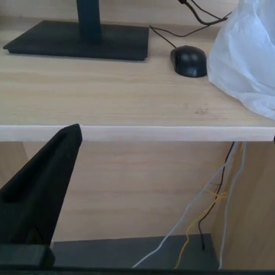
Input: Compute the depth of pixel (x=208, y=67) in camera coordinates. Answer in mm. A rough figure will do.
Output: About 356 millimeters
Input: Pixel (x=112, y=235) — depth? Answer in mm. A rough figure will do.
Output: About 1174 millimeters
Input: quick q: pixel (x=252, y=219) farther from cam than pixel (x=137, y=245)? True or false?
Output: False
Input: I want to know how far pixel (x=239, y=95) is from the camera. Answer in mm. A rough figure will do.
Output: About 298 millimeters
Input: How far into the scene is pixel (x=124, y=42), counting from the camera? Answer in mm. A rough figure will do.
Output: About 466 millimeters
Input: Tell me how far into the scene pixel (x=247, y=114) sits, measured from the camera. Answer in mm. A rough figure will do.
Output: About 283 millimeters
Input: How far are pixel (x=247, y=114) and pixel (x=137, y=245) from each other? Answer in mm. A rough figure will do.
Output: About 1004 millimeters
